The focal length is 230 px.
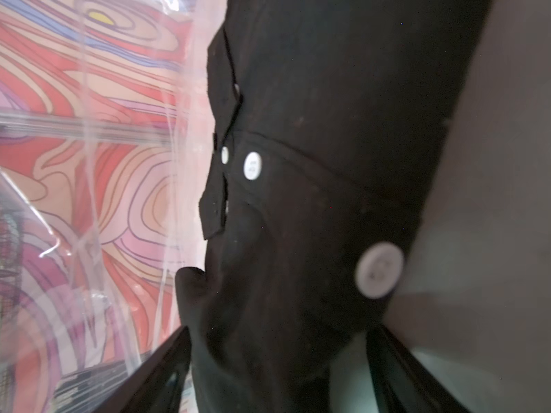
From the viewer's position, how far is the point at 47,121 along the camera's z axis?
21.41 inches

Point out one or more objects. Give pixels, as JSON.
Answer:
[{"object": "dark shirt", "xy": [304, 214]}]

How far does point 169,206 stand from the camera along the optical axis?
2.077 feet

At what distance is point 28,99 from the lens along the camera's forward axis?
19.82 inches

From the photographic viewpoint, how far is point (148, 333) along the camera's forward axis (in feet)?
1.745

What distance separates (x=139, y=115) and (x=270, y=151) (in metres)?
0.643

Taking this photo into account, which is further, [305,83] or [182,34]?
[182,34]

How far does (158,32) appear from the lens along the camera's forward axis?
16.53 inches

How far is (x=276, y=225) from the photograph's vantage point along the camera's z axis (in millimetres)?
82

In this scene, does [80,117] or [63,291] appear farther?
[80,117]

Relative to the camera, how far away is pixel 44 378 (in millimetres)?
439

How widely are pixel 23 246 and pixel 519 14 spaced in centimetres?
70.1

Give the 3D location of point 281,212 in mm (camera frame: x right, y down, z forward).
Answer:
(2, 2, 79)

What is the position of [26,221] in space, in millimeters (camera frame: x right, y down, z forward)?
(-504, 28, 488)

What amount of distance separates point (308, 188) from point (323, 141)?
0.013m

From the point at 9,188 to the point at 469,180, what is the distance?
2.431 feet

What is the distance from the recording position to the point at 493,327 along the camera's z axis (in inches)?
2.38

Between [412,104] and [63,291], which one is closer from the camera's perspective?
[412,104]
